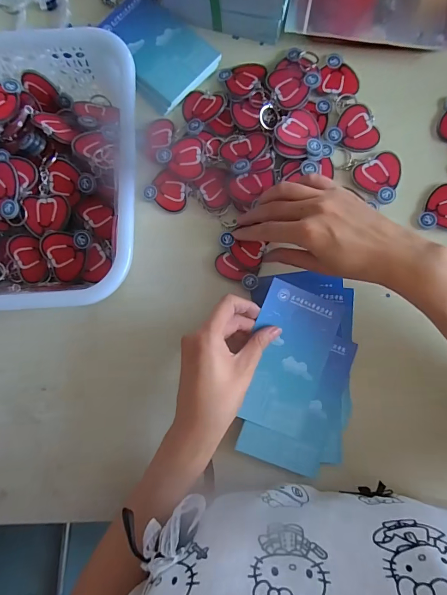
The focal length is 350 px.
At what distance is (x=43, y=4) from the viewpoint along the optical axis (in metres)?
0.43

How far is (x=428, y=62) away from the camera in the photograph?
380mm

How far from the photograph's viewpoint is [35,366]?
0.36 m

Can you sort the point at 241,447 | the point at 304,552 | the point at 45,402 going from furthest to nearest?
1. the point at 45,402
2. the point at 241,447
3. the point at 304,552

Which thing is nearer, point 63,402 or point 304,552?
point 304,552

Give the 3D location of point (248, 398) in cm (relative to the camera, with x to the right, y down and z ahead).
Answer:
(2.3, 9.6, 33.0)

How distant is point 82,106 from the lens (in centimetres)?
38.1

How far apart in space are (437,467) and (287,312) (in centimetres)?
23.1

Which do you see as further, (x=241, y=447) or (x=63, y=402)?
(x=63, y=402)

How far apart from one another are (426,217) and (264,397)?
0.819 ft

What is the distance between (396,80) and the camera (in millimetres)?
384

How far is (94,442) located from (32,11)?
1.696ft

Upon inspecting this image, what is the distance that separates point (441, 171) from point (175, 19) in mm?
348

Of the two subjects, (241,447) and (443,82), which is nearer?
(241,447)

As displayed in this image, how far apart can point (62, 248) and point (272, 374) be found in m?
0.24

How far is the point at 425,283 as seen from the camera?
0.898 ft

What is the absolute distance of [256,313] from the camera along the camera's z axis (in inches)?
12.83

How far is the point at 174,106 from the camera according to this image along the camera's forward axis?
0.39 m

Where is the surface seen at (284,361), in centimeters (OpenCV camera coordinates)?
(5.9, 6.2, 33.5)

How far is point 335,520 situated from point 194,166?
0.34 metres

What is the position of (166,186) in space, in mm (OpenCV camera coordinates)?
(-63, -123, 381)

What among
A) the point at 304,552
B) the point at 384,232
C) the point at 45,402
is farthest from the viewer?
the point at 45,402

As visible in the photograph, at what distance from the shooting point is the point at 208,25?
412mm
